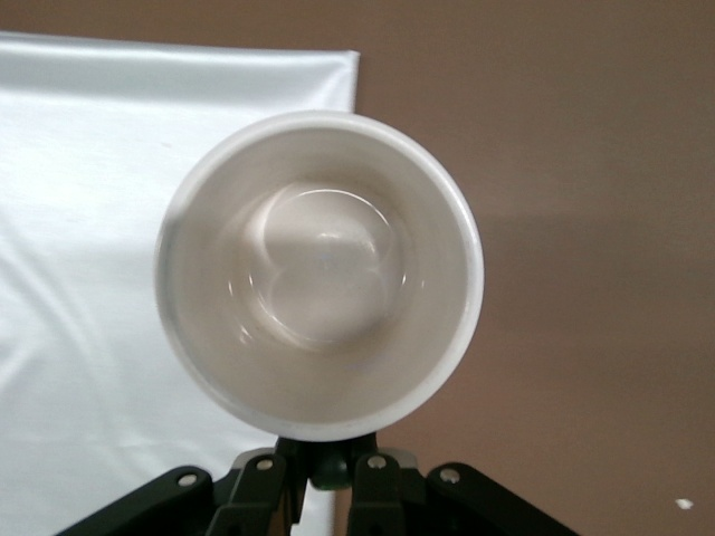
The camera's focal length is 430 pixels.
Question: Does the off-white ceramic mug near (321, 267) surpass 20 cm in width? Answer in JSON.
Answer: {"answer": false}

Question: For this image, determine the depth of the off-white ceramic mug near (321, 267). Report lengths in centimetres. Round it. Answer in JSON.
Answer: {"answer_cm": 21}

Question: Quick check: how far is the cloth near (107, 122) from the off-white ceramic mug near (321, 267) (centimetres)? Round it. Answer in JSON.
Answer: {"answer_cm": 26}

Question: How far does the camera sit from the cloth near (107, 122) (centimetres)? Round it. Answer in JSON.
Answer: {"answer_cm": 34}

